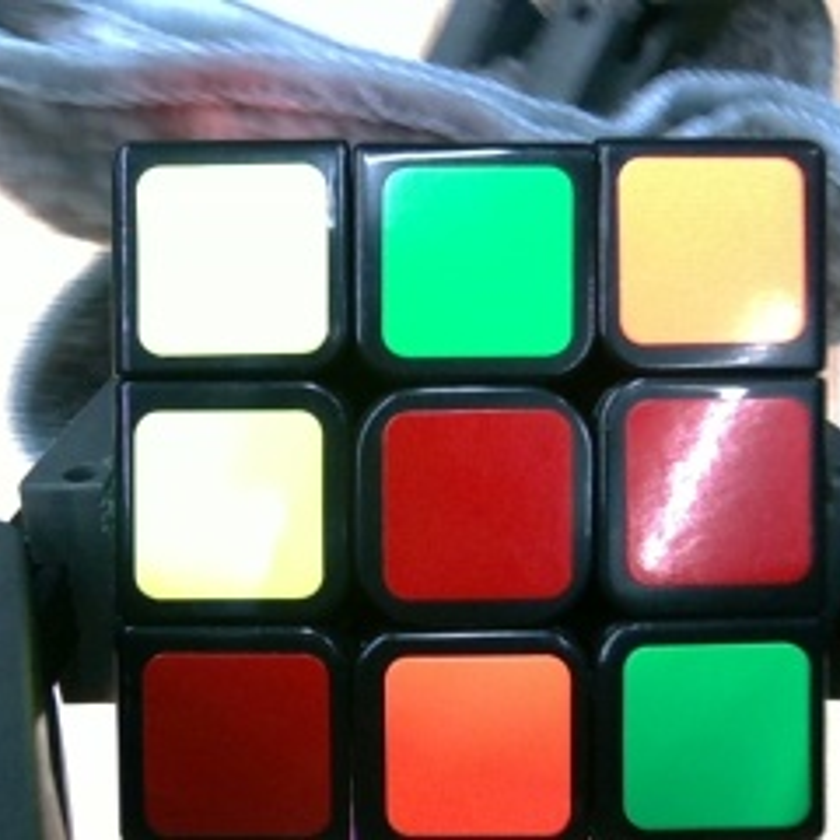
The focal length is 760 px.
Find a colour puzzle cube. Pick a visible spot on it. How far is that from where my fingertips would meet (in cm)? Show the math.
Where the fingertips would meet: pixel (442, 434), depth ≈ 11.2 cm
Colour puzzle cube: pixel (470, 344), depth ≈ 7.3 cm
Forward = object depth - fingertip depth = 7.3 - 11.2 = -3.9 cm
Right of the fingertips ≈ -0.1 cm
Down from the fingertips ≈ -0.9 cm
Straight-line distance = √(forward² + right² + down²) = √((-3.9)² + (-0.1)² + (-0.9)²) = 4.0 cm
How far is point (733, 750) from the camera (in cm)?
7.3
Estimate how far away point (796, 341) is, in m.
0.073
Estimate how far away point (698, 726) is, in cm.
7.3
